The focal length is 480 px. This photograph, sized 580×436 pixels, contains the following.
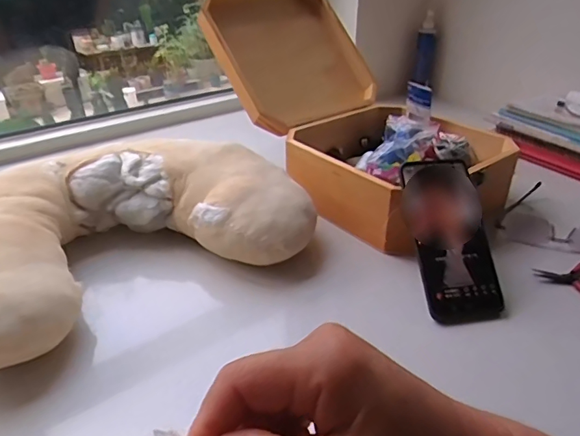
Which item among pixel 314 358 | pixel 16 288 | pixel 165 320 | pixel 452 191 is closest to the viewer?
pixel 314 358

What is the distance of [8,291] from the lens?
0.381 m

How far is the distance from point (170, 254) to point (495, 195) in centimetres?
42.4

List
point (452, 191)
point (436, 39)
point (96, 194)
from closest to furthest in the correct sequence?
point (452, 191) → point (96, 194) → point (436, 39)

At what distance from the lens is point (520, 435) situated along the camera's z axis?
21.2 centimetres

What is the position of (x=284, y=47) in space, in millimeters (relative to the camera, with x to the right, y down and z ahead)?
(-10, -282, 794)

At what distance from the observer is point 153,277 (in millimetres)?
613

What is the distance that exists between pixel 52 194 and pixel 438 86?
88.5cm

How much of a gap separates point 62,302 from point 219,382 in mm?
267

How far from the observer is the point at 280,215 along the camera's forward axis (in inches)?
20.06

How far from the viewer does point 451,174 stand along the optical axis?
49.2 cm

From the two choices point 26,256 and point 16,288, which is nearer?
point 16,288

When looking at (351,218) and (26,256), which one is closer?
(26,256)

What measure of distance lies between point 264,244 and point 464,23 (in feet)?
2.282

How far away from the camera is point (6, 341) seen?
14.09 inches

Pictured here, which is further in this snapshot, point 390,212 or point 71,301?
point 390,212

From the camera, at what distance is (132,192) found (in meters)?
0.559

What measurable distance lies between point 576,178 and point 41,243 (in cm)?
75.2

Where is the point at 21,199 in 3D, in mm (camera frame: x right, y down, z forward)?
(-277, -19, 488)

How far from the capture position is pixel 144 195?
54.9cm

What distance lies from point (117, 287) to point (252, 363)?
0.477m

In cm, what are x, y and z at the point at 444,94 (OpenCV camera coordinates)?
(35.3, -28.1, 109.8)

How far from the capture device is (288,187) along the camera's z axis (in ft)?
1.808
